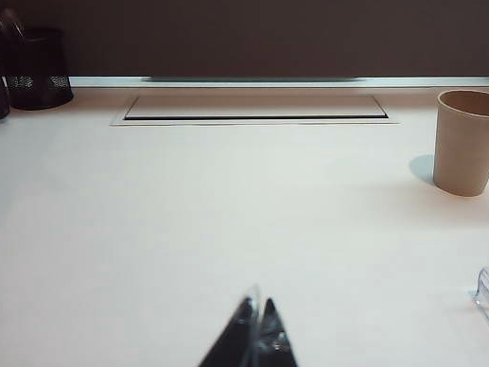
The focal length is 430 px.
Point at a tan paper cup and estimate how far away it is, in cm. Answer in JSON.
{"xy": [474, 118], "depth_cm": 39.9}
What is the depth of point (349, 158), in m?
0.51
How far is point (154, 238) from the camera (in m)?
0.37
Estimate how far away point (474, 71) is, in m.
0.73
